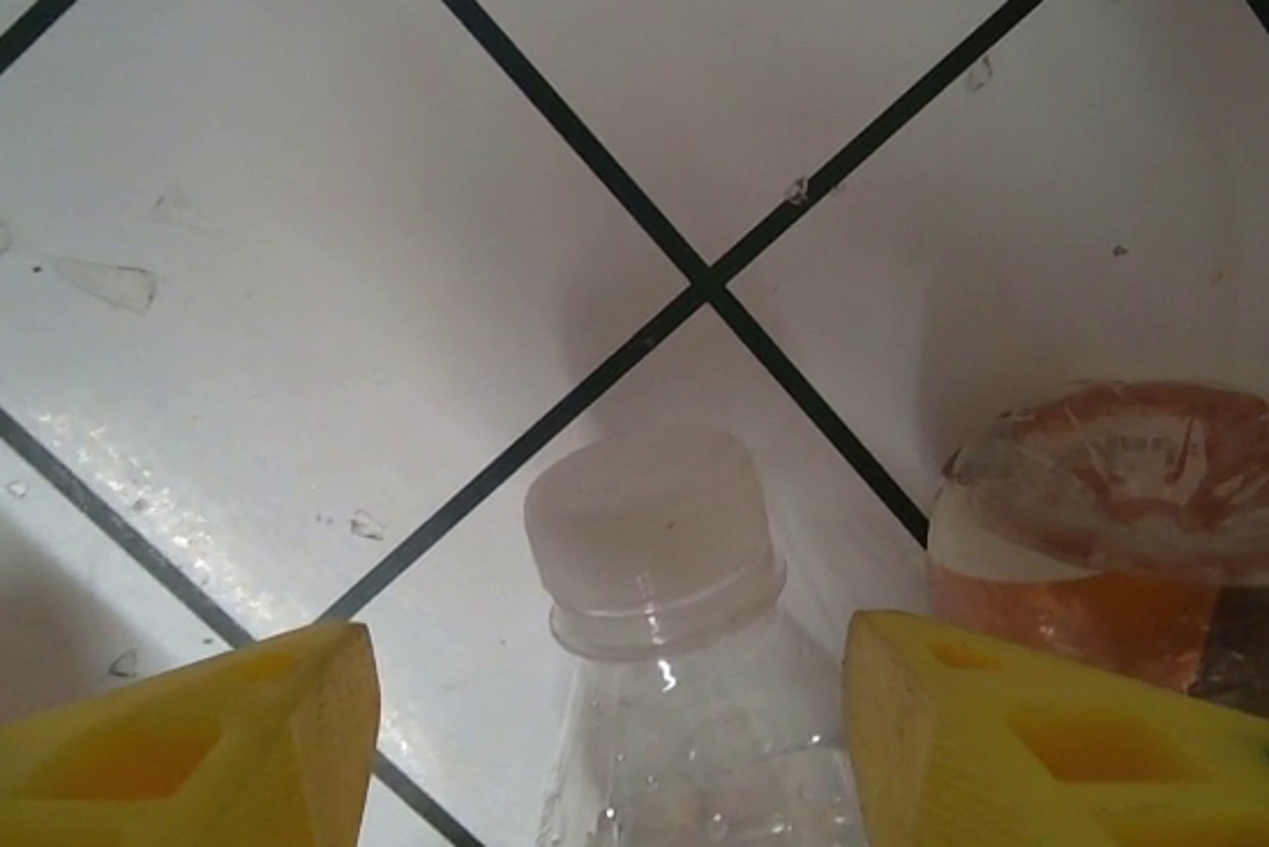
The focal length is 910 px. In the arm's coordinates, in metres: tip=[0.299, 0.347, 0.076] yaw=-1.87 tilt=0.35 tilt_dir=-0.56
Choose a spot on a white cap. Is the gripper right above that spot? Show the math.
White cap: at (647, 525)
Where the gripper would land: (569, 484)
Gap right in the picture ≈ 0.013 m
Gap up in the picture ≈ -0.008 m
Picture right, in the arm's axes = (cos(yaw), sin(yaw)) = (cos(-1.87), sin(-1.87)) = (-0.295, -0.956)
Picture up, in the arm's axes = (-sin(yaw), cos(yaw)) = (0.956, -0.295)
Move = gap right × picture right + gap up × picture up = 0.013 × (-0.295, -0.956) + (-0.008) × (0.956, -0.295) = (-0.011, -0.010) m
Goal = tip + move = (0.299, 0.347) + (-0.011, -0.010) = (0.288, 0.337) m
Distance to move = √((-0.011)² + (-0.010)²) = 0.015 m
Lined up (within 0.02 m)? 0.015 < 0.02, so yes
